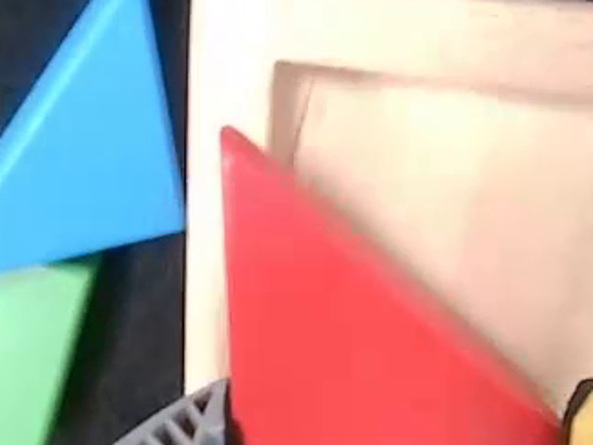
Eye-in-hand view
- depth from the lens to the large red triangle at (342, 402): 10.8 centimetres
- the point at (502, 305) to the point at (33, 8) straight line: 7.4 centimetres
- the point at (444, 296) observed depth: 11.8 centimetres
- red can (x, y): no red can visible
